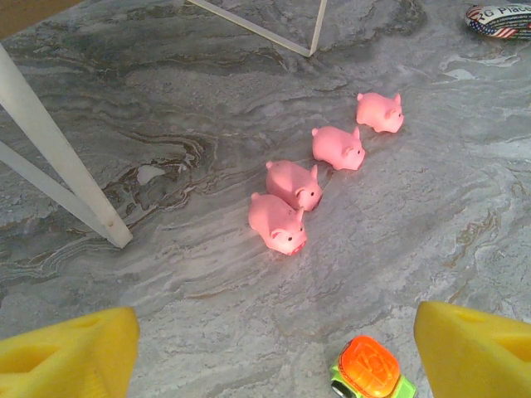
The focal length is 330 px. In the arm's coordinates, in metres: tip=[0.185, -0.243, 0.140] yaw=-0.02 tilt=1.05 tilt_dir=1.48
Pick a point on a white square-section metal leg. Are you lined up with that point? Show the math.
White square-section metal leg: pixel (87, 203)
Where the gripper would land, going straight down: (251, 373)
Offset right in the picture ~ -0.094 m
Offset up in the picture ~ 0.073 m
Picture right, in the arm's axes = (cos(yaw), sin(yaw)) = (cos(-0.02), sin(-0.02)) = (1.000, -0.020)
Picture up, in the arm's axes = (-sin(yaw), cos(yaw)) = (0.020, 1.000)
Move = offset right * picture right + offset up * picture up = -0.094 * (1.000, -0.020) + 0.073 * (0.020, 1.000) = (-0.093, 0.075) m
Goal = tip + move = (0.185, -0.243) + (-0.093, 0.075) = (0.092, -0.168) m
Length of the move = sqrt((-0.093)**2 + 0.075**2) = 0.119 m
Lined up (within 0.02 m)? 0.119 >= 0.02, so no
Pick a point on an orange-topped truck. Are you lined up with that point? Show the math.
Orange-topped truck: pixel (366, 371)
Where the gripper would land, going straight down: (251, 373)
Offset right in the picture ~ 0.058 m
Offset up in the picture ~ -0.003 m
Picture right, in the arm's axes = (cos(yaw), sin(yaw)) = (cos(-0.02), sin(-0.02)) = (1.000, -0.020)
Picture up, in the arm's axes = (-sin(yaw), cos(yaw)) = (0.020, 1.000)
Move = offset right * picture right + offset up * picture up = 0.058 * (1.000, -0.020) + (-0.003) * (0.020, 1.000) = (0.058, -0.004) m
Goal = tip + move = (0.185, -0.243) + (0.058, -0.004) = (0.243, -0.247) m
Length of the move = sqrt(0.058**2 + (-0.004)**2) = 0.058 m
Lined up (within 0.02 m)? 0.058 >= 0.02, so no
